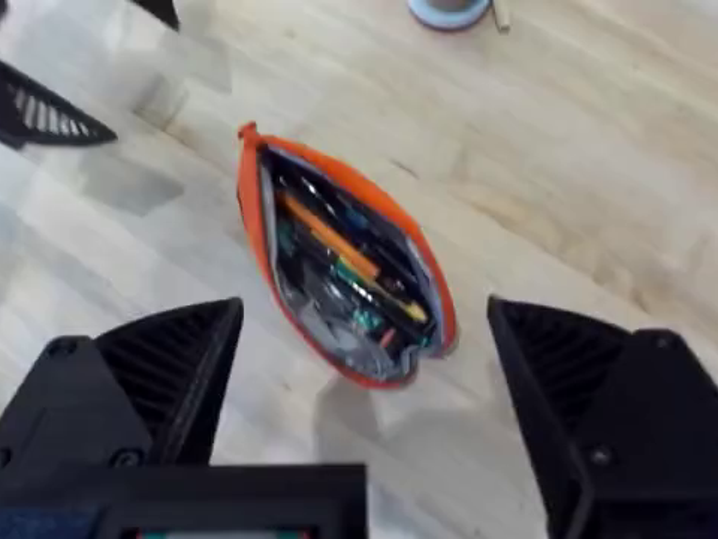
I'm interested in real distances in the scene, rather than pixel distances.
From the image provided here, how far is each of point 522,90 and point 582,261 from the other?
16.3 cm

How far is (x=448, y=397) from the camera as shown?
1.444 ft

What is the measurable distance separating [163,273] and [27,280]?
12.3 cm

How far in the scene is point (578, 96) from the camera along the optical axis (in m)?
0.487

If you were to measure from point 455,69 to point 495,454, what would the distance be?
336 mm

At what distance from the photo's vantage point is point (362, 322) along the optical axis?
0.428 metres

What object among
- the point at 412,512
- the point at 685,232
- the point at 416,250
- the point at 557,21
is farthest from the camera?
the point at 557,21

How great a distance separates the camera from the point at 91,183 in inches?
19.67

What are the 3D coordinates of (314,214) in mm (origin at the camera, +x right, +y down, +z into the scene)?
(-35, -43, 430)

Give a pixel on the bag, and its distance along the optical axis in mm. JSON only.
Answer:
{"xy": [265, 241], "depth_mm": 374}

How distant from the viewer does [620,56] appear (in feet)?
1.616

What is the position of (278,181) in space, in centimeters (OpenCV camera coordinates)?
(-6.3, -6.9, 42.7)

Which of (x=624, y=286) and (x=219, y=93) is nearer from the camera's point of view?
(x=624, y=286)

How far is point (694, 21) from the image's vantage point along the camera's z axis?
49.5 centimetres

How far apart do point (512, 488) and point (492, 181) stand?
250 millimetres

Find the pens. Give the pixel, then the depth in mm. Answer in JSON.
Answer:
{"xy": [338, 259], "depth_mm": 427}

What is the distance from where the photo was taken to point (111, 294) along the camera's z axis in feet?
1.563

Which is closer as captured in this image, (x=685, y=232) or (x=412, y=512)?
(x=412, y=512)

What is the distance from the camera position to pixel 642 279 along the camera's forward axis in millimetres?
450
